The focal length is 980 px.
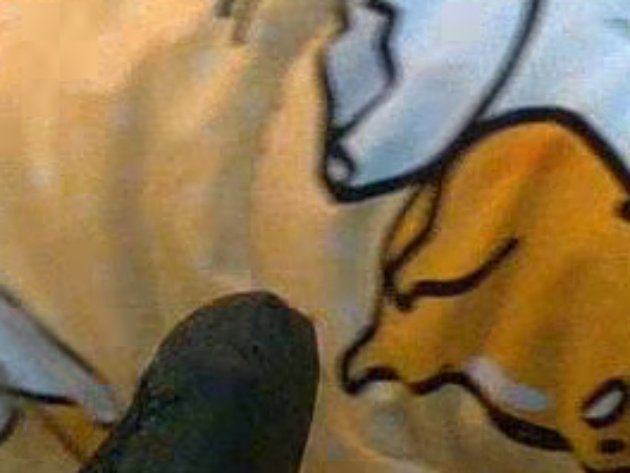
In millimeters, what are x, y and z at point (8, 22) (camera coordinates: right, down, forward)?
(-148, -104, 494)

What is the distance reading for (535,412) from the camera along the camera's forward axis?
13.64 inches

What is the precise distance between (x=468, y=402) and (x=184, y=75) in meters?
0.176

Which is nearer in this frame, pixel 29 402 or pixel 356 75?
pixel 356 75

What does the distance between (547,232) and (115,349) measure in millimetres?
221

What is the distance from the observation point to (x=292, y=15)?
1.297 feet

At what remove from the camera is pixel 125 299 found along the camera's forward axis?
438 millimetres

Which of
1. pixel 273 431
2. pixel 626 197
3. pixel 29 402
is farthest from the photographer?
pixel 29 402

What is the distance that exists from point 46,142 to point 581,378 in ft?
0.846

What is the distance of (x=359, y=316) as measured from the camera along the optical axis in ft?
1.237

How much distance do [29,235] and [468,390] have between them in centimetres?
21.9

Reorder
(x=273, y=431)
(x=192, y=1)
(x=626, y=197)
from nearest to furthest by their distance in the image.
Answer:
(x=273, y=431) < (x=626, y=197) < (x=192, y=1)

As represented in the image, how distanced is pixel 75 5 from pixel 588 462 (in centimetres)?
31.3

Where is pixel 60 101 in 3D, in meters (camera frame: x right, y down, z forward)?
(-0.110, -0.059, 0.442)

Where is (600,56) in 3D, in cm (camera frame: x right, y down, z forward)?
(9.7, -6.1, 32.1)

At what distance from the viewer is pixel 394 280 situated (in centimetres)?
36.5

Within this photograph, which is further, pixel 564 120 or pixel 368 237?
pixel 368 237

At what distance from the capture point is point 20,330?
488 millimetres

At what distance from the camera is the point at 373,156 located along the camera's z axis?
368 millimetres

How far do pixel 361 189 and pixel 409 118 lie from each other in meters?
0.033

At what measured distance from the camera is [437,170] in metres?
0.352

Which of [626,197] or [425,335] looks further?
[425,335]

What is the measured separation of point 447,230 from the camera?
35.0 cm
